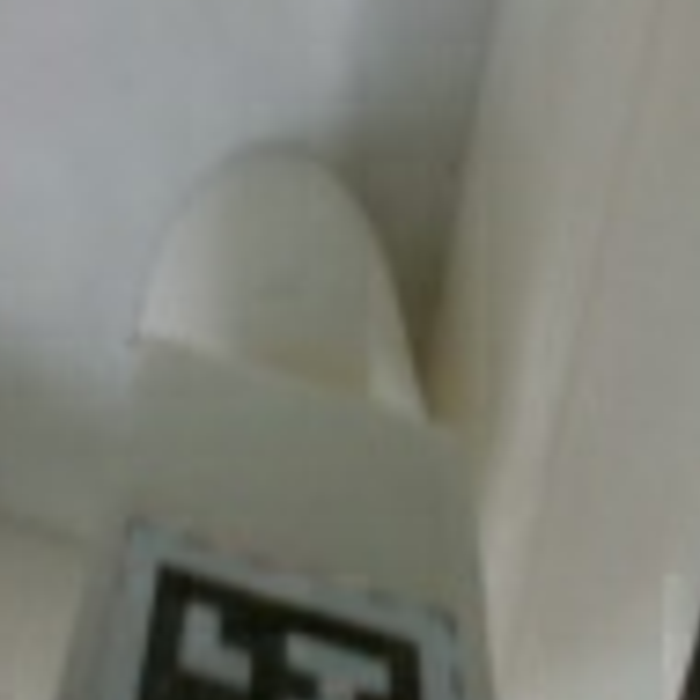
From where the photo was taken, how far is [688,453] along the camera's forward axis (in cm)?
12.4

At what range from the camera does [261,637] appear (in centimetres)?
8.4

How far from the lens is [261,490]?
0.09m

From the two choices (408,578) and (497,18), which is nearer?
(408,578)

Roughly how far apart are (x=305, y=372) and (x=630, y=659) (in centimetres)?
4.2

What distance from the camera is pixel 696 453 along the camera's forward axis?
0.408 feet

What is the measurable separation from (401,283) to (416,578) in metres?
0.05

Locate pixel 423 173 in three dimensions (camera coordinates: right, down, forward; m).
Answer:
(0.009, -0.012, 0.139)

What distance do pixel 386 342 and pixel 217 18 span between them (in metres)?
0.03

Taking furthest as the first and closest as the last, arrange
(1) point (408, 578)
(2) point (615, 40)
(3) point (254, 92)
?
1. (3) point (254, 92)
2. (2) point (615, 40)
3. (1) point (408, 578)

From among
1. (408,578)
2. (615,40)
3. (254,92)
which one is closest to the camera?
(408,578)

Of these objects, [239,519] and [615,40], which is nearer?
[239,519]

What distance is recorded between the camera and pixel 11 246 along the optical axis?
0.438 ft

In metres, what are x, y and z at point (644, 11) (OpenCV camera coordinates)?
(0.028, -0.018, 0.112)

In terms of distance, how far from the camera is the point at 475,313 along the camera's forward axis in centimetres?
13.1

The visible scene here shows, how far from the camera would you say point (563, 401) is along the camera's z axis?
4.74 inches

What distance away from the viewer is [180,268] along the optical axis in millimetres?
128

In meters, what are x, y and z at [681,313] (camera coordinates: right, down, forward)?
(0.033, -0.002, 0.120)

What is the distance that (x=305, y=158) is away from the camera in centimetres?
13.6

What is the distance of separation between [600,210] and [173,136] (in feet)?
0.16

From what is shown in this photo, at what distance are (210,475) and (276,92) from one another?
0.151 ft

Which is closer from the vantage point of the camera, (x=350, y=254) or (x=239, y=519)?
(x=239, y=519)
